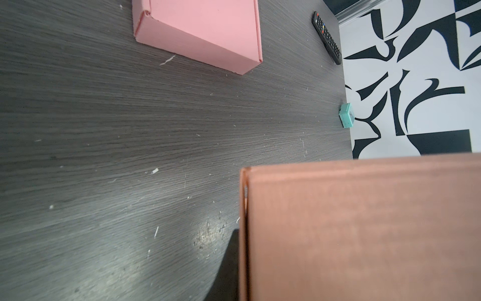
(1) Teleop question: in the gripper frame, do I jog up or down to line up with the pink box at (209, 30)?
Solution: up
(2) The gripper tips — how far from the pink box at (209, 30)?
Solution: about 0.195 m
